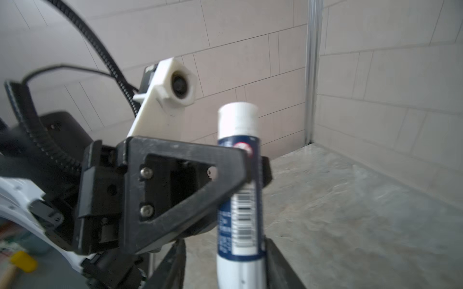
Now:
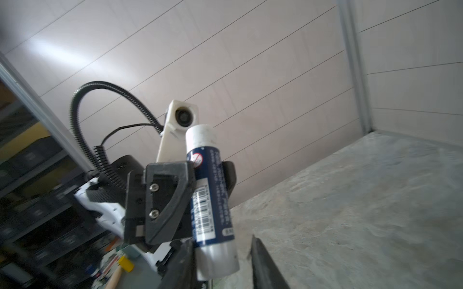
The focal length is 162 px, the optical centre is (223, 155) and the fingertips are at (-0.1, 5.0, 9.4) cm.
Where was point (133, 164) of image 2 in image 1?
[73, 128]
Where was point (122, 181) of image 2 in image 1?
[57, 151]
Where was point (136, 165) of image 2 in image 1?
[79, 131]
